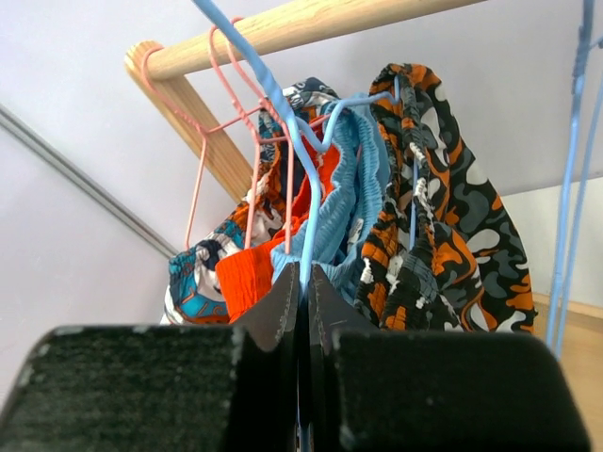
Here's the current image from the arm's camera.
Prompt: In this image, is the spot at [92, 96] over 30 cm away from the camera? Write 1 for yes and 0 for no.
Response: 1

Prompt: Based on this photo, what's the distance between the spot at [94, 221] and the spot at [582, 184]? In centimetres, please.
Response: I'd say 110.1 cm.

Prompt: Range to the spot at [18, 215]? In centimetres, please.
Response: Depth: 80.6 cm.

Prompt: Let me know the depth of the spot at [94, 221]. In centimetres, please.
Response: The spot at [94, 221] sits about 96.1 cm away.

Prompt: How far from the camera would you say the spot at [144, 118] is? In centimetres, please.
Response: I'd estimate 75.3 cm.

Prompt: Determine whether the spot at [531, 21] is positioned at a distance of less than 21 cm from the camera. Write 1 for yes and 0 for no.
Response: 0

